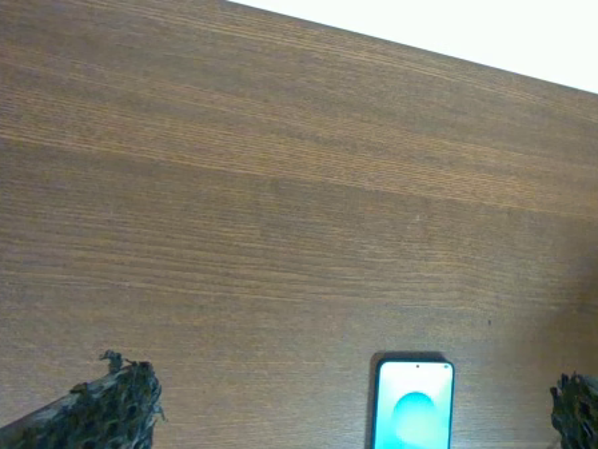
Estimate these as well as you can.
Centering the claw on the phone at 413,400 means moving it 0.044 meters right and 0.231 meters down.
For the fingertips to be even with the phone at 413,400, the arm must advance 0.220 meters.
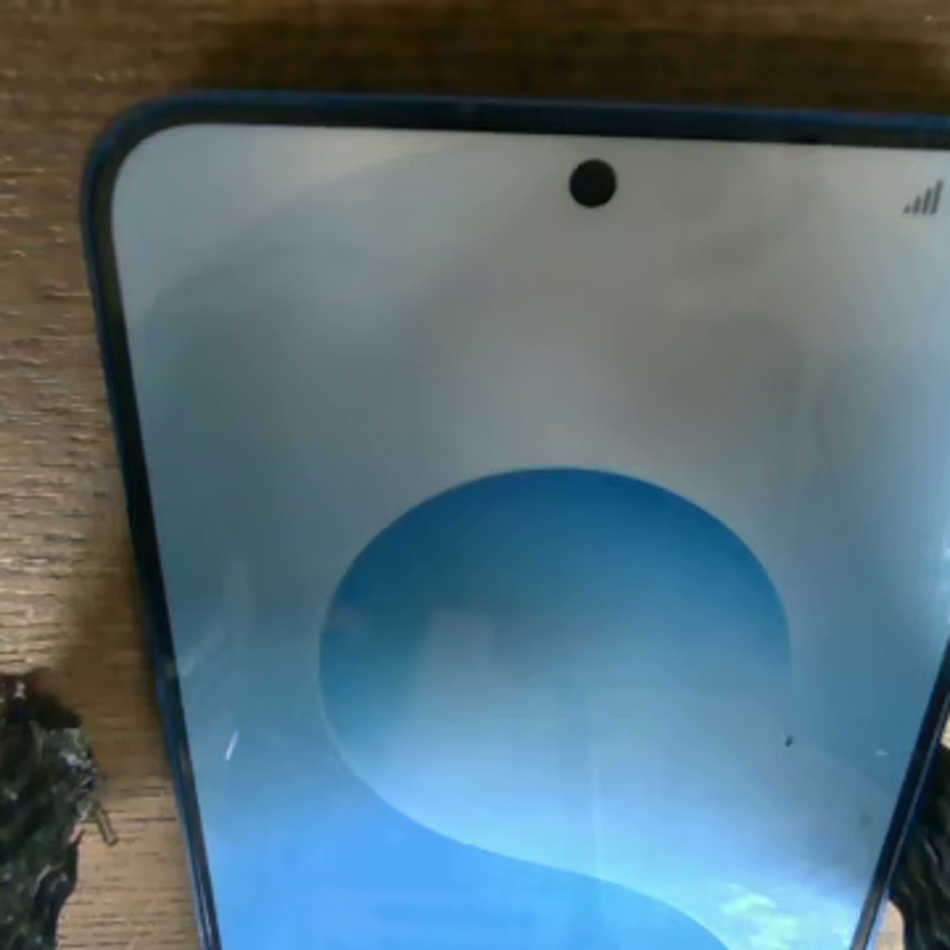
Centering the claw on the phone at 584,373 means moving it 0.008 meters right and 0.049 meters up.
